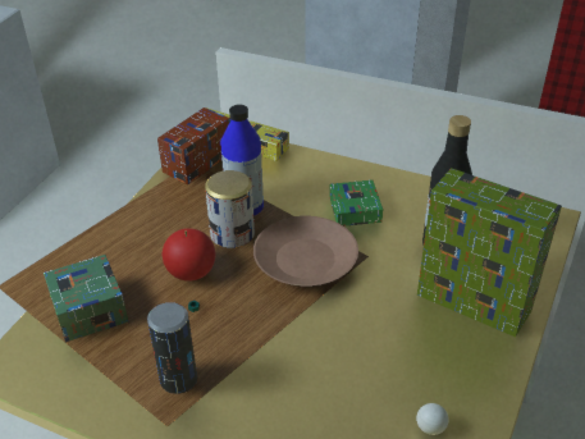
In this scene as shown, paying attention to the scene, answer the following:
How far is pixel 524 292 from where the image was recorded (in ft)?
3.565

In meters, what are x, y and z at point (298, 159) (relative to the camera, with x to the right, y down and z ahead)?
(0.011, -0.112, 1.485)

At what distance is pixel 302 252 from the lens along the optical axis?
50.31 inches

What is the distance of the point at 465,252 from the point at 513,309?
0.344 feet

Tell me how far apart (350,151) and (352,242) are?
37.4 centimetres

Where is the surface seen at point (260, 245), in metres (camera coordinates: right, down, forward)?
(-0.052, 0.041, 1.271)

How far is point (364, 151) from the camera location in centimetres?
158.6

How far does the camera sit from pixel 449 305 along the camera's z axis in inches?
46.44

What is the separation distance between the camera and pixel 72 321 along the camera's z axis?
111.9 centimetres

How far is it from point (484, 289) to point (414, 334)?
0.385 feet

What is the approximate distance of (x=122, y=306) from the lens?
114.4 cm

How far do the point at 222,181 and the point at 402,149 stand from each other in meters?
0.441

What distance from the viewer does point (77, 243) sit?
1308mm

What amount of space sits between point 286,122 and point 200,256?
516 millimetres

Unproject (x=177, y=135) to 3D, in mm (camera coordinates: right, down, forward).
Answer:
(-207, -151, 1415)

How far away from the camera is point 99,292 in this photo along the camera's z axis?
1134mm

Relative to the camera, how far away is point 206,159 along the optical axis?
144.4 cm
